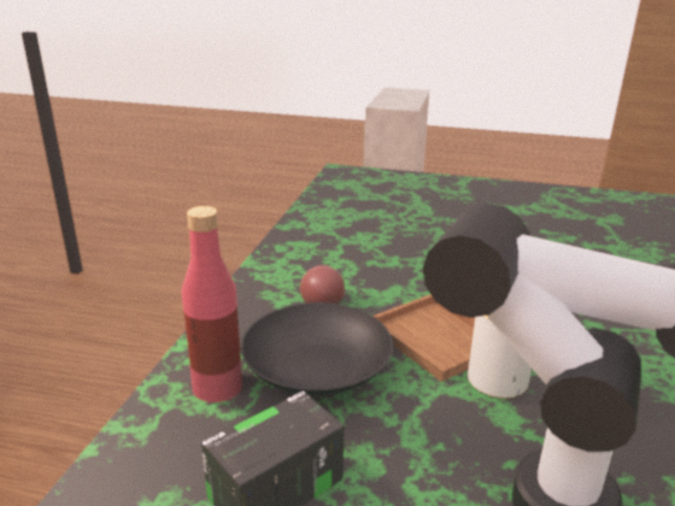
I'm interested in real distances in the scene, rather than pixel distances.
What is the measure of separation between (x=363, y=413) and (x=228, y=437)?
191 mm

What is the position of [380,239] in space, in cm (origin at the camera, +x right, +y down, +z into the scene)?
(8.1, -2.6, 114.3)

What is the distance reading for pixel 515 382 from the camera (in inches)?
28.26

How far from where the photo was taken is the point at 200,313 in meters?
0.666

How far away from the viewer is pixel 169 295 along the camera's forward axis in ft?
8.145

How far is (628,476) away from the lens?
622mm

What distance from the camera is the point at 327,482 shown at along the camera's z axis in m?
0.598

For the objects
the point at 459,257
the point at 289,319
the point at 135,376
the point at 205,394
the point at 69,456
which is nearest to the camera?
the point at 459,257

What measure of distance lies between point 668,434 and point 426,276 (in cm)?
39.3

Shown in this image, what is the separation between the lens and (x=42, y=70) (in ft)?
7.482

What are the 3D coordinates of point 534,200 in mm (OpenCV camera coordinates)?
(438, -116, 1339)

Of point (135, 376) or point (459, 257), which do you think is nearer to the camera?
point (459, 257)

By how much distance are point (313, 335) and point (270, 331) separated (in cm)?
6.1

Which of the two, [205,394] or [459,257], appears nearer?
[459,257]

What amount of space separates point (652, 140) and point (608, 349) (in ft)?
4.517

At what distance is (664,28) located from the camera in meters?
1.541

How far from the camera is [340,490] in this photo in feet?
1.975
